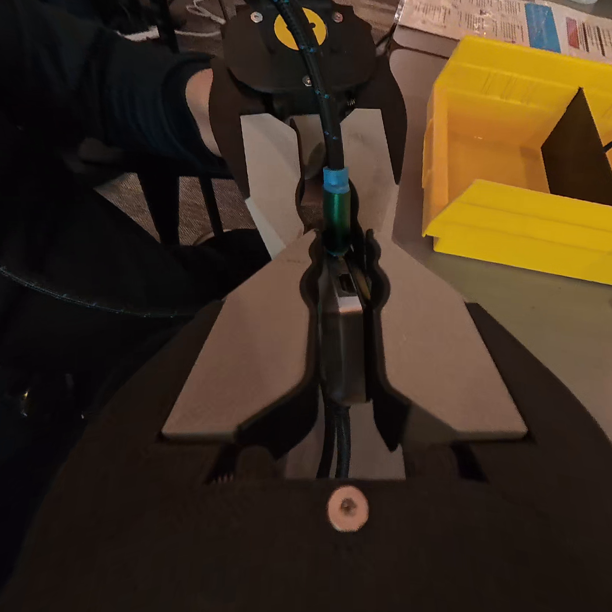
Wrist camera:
**Question:** In this picture, how far from the camera is the spot at pixel (180, 554), in centimetres?
**Answer:** ~5.1 centimeters

**Question:** Please tell me the depth of the spot at pixel (78, 154) as seen from the camera. Measure in centimetres.
**Answer:** ~43.4 centimeters

**Question:** The spot at pixel (406, 310) is how far from the spot at pixel (391, 246), in centimetres?
**Answer:** ~3.4 centimeters

**Question:** Estimate how far from the lens the spot at pixel (601, 502) is. Measure in centimetres.
**Answer:** ~5.3 centimeters

**Question:** Taking 20 centimeters as the threshold, is the spot at pixel (321, 241) beyond it from the camera? Answer yes or no.
**Answer:** no

**Question:** Range to the spot at pixel (103, 412), in centimetres?
**Answer:** ~7.4 centimeters

**Question:** please estimate depth for the spot at pixel (406, 310)
Measure in centimetres.
**Answer:** ~9.0 centimeters

